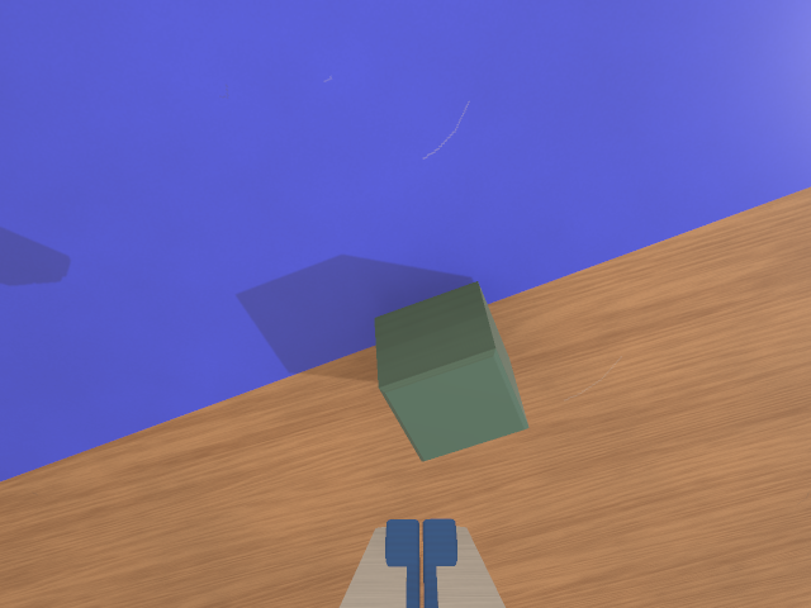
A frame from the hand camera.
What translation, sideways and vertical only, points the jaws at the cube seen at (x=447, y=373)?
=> 0.7 cm to the right, then 2.2 cm up
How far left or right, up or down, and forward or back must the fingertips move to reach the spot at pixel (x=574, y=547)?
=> 6.3 cm to the right, then 8.7 cm down, then 11.4 cm forward
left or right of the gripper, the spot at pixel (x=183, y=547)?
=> Left
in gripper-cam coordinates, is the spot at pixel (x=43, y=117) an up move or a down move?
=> Up
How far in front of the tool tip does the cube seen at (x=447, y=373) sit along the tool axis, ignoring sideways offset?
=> Approx. 3.7 cm
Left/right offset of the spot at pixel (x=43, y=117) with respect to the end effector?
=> 8.7 cm to the left
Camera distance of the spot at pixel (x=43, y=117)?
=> Approx. 16.4 cm
